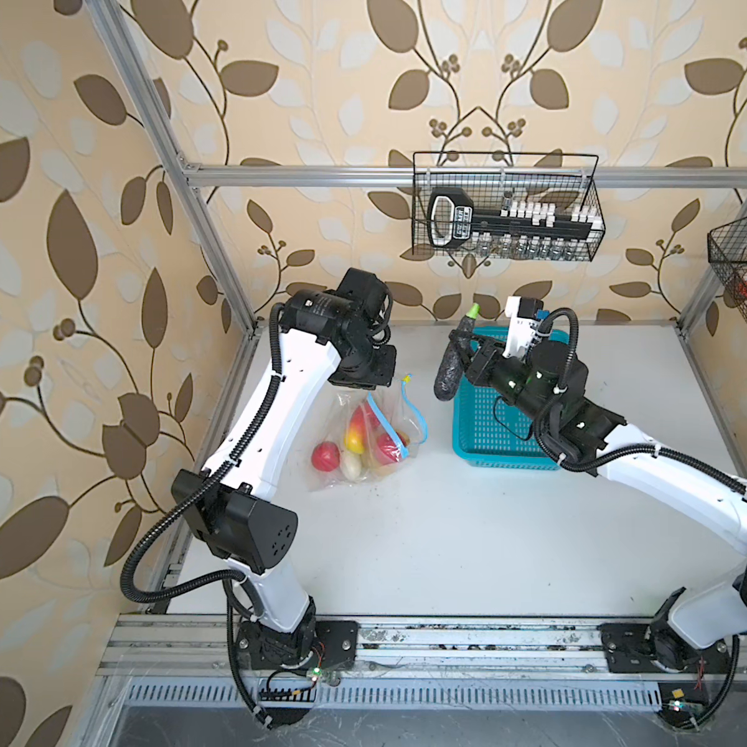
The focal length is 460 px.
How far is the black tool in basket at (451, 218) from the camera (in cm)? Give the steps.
Actual size ~ 11.6 cm
Opposite edges: (451, 187), (451, 248)
Size in pixels = 248 - 187 = 61 px
Distance from the camera = focal length * actual size / size in pixels = 460 * 11.6 / 61 = 87.5 cm
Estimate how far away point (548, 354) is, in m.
0.570
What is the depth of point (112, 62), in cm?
77.0
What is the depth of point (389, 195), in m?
0.982
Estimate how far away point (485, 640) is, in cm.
76.0
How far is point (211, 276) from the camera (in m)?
1.099
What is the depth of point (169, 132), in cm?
87.7
